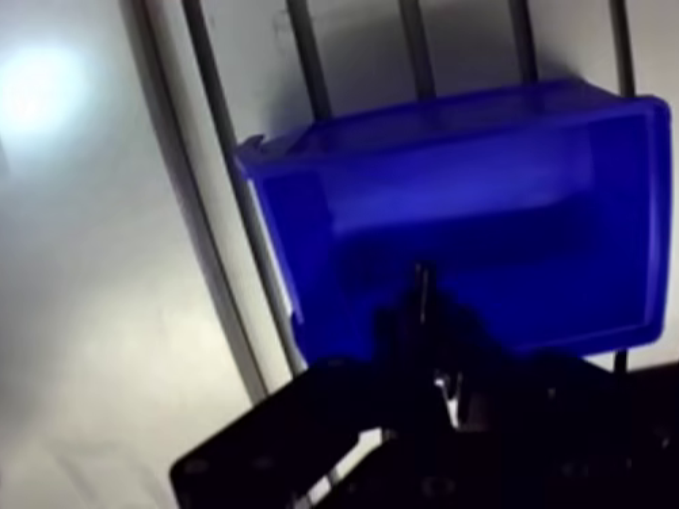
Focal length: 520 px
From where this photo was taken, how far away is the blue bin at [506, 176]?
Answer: 24 cm.
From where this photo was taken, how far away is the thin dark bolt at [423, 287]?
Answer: 18 cm.
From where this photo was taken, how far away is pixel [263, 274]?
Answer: 28 cm.
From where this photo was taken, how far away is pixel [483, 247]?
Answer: 26 cm.
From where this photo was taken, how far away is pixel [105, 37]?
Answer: 22 cm.
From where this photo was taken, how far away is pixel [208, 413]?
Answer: 32 cm.
